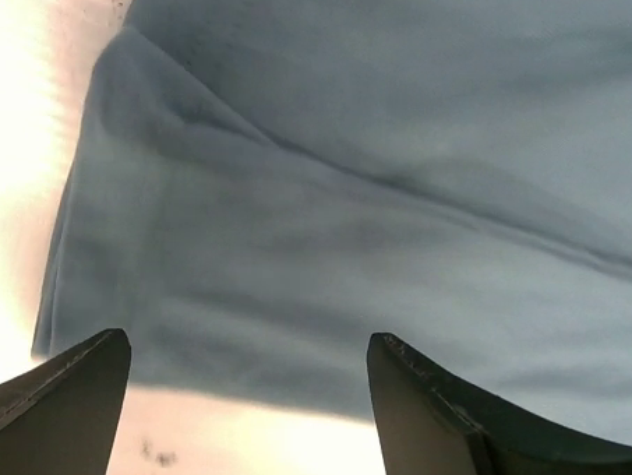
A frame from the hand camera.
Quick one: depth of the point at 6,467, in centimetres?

7.6 centimetres from the camera.

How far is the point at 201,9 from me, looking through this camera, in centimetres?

The camera is 12.9 centimetres from the point at 201,9.

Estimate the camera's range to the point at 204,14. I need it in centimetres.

I'd estimate 13.0 centimetres.

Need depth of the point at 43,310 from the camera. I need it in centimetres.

It's roughly 16.2 centimetres from the lens.

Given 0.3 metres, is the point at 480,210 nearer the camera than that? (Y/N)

Y

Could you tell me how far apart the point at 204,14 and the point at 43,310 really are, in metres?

Around 0.100 metres.

